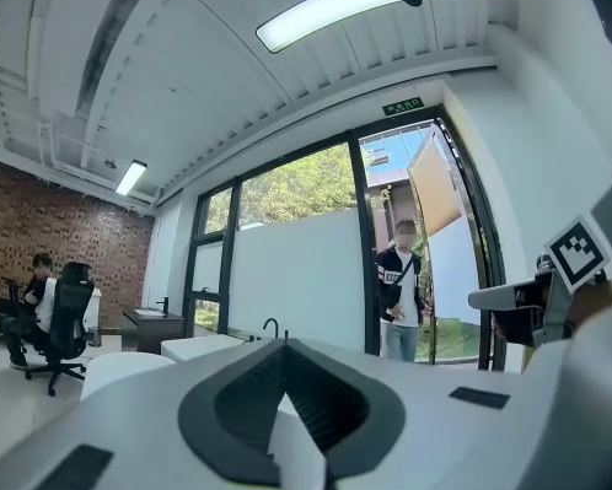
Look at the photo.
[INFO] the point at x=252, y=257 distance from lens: 2.81 m
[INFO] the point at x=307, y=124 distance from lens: 2.38 m
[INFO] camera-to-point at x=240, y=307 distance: 2.65 m
